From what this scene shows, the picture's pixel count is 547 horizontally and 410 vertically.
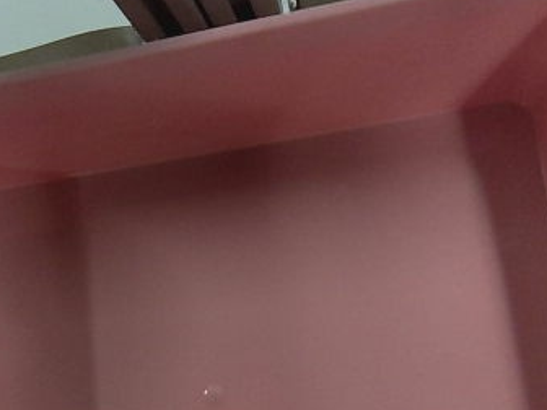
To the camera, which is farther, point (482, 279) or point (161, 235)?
point (161, 235)

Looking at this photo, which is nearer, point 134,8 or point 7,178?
point 134,8

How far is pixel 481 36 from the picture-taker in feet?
0.897

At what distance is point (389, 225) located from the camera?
330 millimetres

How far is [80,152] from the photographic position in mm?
334

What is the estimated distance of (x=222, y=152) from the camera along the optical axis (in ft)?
1.149

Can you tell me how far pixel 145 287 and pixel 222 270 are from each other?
0.037m

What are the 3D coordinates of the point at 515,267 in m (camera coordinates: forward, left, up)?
(0.318, -0.099, -0.026)

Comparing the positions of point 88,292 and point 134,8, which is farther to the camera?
point 88,292

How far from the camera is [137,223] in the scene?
34.9 centimetres

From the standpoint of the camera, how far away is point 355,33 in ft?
0.851

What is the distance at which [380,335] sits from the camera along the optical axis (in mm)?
321

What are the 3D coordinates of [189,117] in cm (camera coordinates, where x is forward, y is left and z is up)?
(31.0, 3.5, 3.6)

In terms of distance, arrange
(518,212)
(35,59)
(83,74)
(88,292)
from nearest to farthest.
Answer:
(83,74)
(518,212)
(88,292)
(35,59)

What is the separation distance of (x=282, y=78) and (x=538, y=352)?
0.150 metres

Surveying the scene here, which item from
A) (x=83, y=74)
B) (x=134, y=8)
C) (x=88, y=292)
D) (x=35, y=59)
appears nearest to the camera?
(x=83, y=74)

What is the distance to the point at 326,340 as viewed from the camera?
324 mm

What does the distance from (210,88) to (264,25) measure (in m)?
0.045

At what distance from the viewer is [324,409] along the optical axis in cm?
31.8

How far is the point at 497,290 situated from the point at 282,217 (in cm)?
9.5

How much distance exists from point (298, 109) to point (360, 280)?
78 mm

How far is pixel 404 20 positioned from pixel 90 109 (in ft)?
0.405

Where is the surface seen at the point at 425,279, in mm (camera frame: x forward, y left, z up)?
(323, -64, -31)
